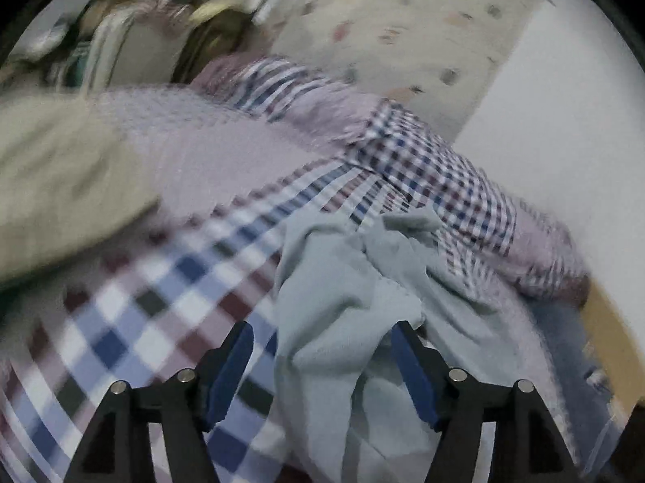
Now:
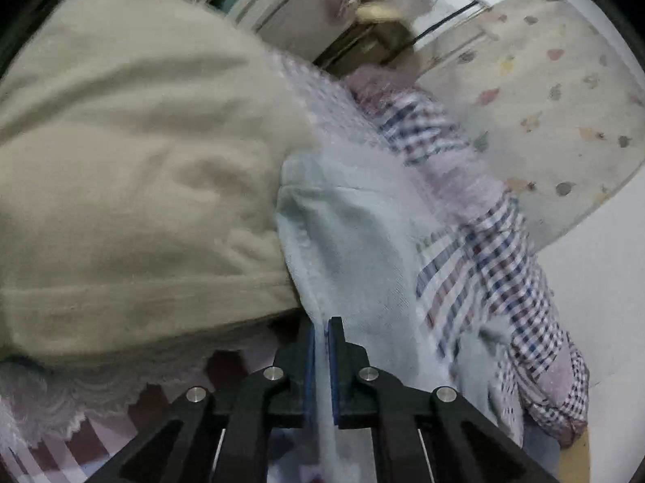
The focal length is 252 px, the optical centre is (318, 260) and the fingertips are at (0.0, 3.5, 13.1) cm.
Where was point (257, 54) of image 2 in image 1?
[66, 111]
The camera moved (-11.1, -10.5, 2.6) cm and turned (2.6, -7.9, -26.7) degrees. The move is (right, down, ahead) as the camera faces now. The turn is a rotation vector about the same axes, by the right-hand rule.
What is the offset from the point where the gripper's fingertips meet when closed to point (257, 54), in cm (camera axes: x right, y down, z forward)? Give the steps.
In image 1: (66, 111)
Lens distortion: too large to triangulate
Depth ≈ 15.4 cm
Right of the camera ≈ -5.1 cm
Down from the camera ≈ -17.3 cm
From the fingertips = (right, down, depth) − fingertips = (-5.1, -17.3, 15.4) − (0.0, 3.5, 13.1) = (-5.1, -20.8, 2.3) cm
Would closing now pinch that exact spot? no
